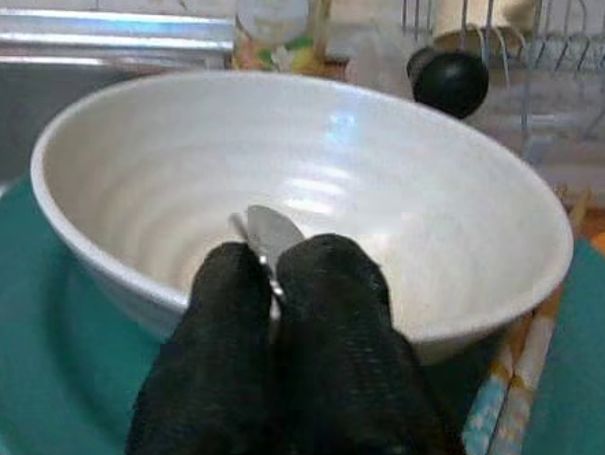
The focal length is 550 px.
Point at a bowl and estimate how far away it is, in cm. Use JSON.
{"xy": [145, 167], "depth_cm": 21.8}
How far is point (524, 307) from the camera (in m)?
0.122
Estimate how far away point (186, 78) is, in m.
0.230
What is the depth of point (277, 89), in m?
0.239
